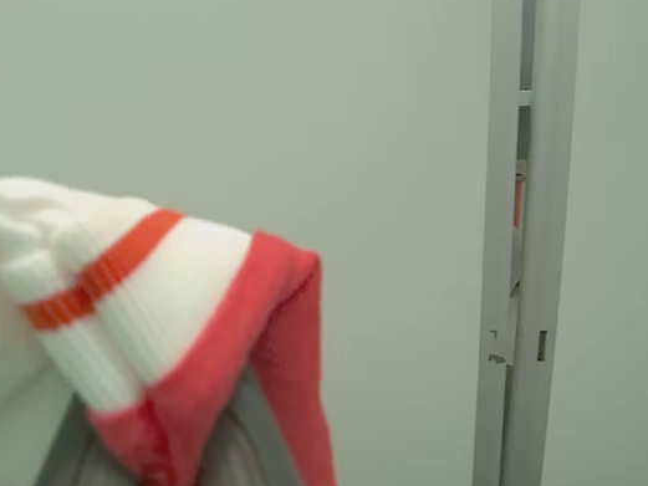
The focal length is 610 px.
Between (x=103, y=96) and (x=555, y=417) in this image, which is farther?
(x=555, y=417)

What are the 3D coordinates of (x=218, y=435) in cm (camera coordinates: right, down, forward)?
(-1.2, 2.3, 7.3)

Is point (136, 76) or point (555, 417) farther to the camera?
point (555, 417)

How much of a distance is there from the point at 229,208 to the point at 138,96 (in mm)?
155

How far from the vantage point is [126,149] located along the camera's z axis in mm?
628

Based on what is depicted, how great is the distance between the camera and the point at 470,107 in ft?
2.246

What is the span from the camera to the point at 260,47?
637mm

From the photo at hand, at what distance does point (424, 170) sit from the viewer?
0.688 meters

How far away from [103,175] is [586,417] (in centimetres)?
59.5

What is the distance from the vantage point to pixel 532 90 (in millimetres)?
694

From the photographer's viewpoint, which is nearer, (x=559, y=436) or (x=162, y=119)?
(x=162, y=119)

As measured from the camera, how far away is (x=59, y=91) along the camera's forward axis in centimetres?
60.5

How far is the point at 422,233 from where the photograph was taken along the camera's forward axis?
698 mm

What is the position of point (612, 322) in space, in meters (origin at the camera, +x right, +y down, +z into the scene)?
(0.298, 0.085, 0.748)

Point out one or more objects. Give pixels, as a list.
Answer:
- garment (123, 285)

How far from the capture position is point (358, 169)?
26.60 inches

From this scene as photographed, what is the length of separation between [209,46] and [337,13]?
0.133 m

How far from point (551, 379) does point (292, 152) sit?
379 millimetres
